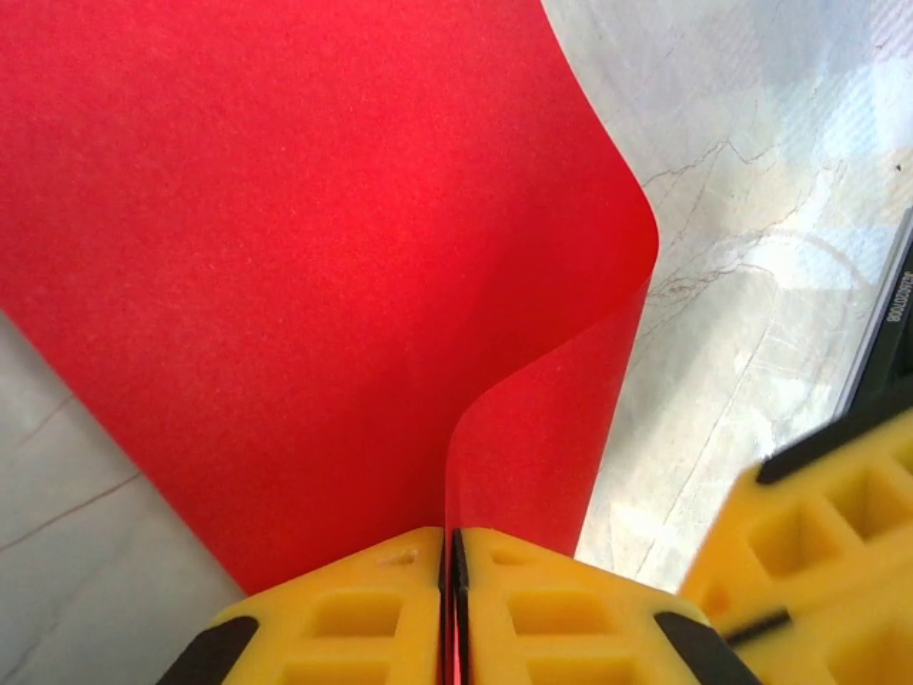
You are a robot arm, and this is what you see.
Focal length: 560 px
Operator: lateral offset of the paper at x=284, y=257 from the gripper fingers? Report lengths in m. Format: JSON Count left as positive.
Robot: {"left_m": 0.022}
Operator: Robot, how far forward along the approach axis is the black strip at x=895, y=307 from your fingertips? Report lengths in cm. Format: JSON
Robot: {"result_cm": 22.3}
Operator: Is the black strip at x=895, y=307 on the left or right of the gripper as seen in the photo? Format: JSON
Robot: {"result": "right"}
